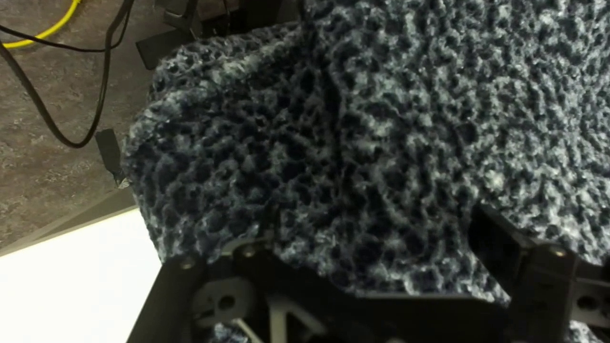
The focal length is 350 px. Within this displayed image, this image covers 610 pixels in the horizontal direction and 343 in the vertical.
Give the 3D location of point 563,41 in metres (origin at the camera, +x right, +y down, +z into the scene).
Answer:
(0.144, -0.074, 0.197)

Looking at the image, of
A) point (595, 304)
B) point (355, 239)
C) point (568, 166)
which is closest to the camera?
point (595, 304)

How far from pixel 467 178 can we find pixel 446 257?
0.038 meters

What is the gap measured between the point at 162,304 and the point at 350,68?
12.3 cm

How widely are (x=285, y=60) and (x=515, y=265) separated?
0.164m

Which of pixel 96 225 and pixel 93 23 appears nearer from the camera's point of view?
pixel 96 225

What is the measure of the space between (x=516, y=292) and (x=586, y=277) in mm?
41

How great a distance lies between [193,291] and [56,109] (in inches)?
42.21

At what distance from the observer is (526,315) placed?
0.079 meters

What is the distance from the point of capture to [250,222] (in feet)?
0.588

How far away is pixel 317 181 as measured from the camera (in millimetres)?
185

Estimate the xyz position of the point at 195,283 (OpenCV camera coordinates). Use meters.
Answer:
(-0.032, 0.032, 0.099)

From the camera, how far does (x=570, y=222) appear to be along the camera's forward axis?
6.43 inches

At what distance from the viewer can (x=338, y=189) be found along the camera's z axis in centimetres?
18.2

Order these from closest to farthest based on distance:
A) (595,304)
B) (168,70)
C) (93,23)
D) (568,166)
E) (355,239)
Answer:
(595,304) < (355,239) < (568,166) < (168,70) < (93,23)

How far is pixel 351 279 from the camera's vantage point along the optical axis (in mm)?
167

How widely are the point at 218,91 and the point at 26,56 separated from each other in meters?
1.004

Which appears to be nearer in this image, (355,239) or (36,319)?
(355,239)

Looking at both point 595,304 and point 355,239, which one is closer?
point 595,304

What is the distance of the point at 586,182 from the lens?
178mm

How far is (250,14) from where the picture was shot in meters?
0.854

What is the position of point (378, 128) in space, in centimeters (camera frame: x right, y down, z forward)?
(3.1, -1.9, 15.2)

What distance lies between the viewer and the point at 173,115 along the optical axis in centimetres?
19.5
